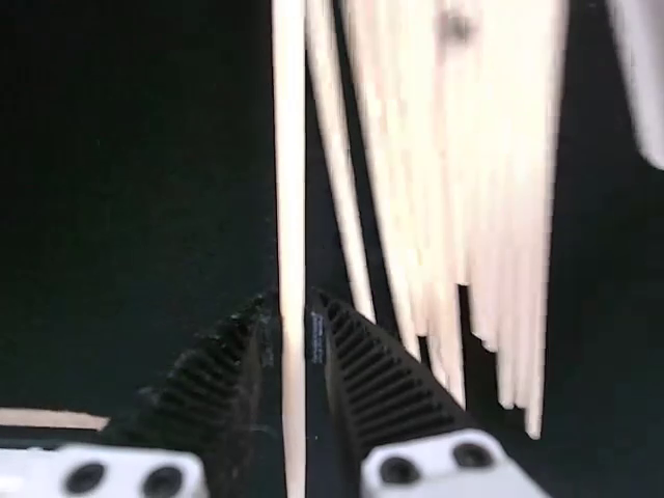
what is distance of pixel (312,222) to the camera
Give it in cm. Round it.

16 centimeters

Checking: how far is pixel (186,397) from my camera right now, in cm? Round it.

9 centimeters

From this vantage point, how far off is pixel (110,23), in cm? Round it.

13 centimeters

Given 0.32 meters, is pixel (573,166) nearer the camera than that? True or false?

True

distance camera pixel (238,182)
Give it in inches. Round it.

6 inches

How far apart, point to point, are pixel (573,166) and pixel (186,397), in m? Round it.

0.14 meters

